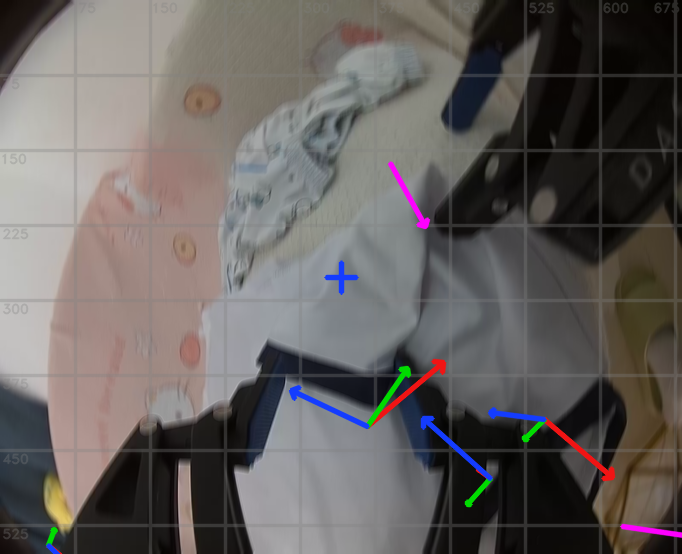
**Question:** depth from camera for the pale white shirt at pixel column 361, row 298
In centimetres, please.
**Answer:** 11.8

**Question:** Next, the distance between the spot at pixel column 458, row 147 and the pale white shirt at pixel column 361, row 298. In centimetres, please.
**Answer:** 10.0

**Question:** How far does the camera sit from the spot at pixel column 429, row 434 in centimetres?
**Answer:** 6.7

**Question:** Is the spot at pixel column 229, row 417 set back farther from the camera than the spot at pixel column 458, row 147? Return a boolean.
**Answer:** False

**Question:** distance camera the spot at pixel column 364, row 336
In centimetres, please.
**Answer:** 11.5

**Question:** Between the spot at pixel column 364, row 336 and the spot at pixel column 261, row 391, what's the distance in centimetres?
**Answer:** 5.1

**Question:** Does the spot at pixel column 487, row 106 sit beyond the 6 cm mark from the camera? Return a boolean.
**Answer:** True

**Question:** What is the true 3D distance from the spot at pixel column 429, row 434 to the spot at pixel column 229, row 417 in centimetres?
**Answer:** 6.2

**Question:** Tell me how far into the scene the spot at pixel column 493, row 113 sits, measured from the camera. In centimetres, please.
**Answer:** 10.3

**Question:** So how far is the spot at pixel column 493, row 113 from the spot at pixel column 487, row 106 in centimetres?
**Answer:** 0.8

